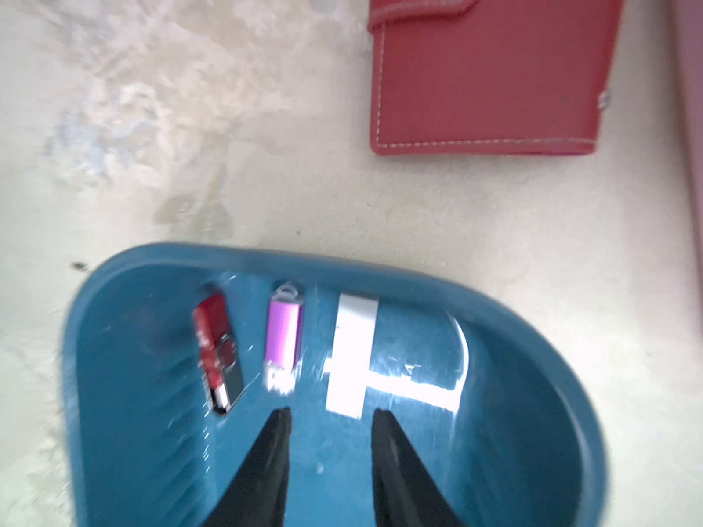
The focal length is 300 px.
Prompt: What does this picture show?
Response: A dark gripper reaches over a blue bin holding three small stick-shaped items, with a red stitched case lying on the pale surface nearby.

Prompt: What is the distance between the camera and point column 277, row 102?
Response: Approximately 14 cm.

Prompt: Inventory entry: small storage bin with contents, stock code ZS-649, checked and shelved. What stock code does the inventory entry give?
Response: ZS-649

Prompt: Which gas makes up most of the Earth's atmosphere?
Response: Nitrogen

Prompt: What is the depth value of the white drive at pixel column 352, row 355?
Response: Approximately 15 cm.

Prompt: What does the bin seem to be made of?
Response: It seems to be made of smooth, shiny plastic.

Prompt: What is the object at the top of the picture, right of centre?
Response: A red wallet or case

